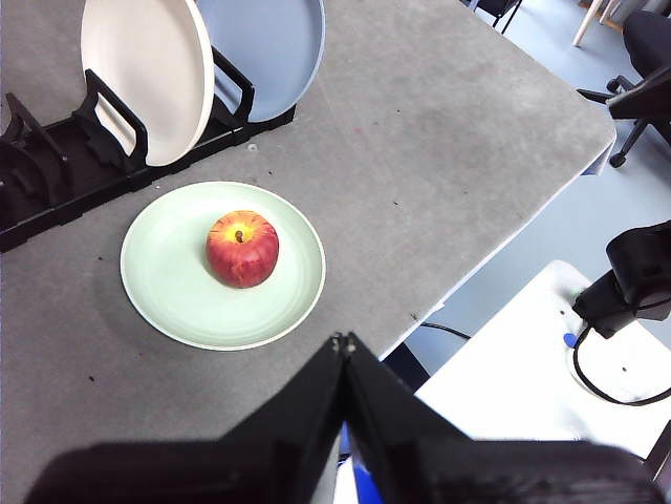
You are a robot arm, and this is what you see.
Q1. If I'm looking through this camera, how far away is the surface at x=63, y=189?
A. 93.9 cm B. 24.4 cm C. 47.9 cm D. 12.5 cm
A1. C

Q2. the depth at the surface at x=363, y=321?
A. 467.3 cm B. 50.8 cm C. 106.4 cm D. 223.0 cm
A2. B

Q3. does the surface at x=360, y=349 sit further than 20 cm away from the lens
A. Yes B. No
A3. B

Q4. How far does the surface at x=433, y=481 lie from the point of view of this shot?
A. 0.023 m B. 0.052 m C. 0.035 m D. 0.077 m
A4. B

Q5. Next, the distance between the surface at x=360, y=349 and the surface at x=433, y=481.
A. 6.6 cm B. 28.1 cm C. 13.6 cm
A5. A

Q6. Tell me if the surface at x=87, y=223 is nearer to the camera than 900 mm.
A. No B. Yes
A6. B

